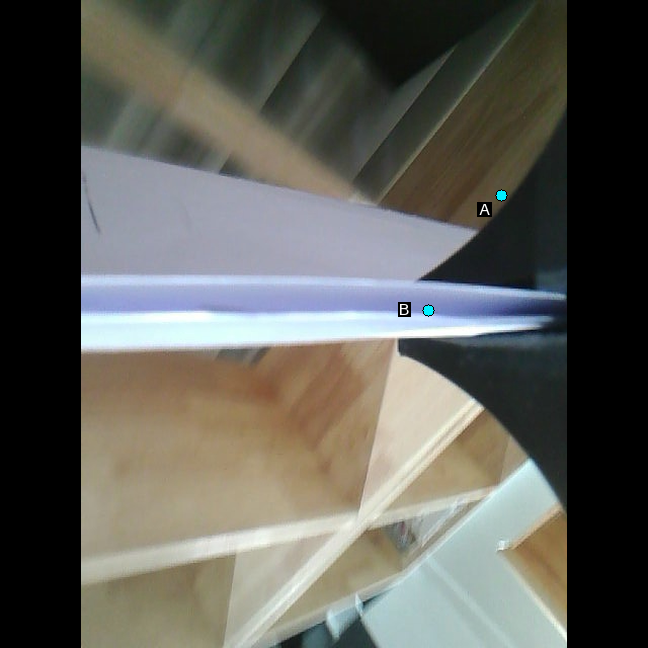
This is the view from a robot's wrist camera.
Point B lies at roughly 9.9 cm from the camera.
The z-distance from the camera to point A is 63.3 cm.
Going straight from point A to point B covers 60.0 cm.
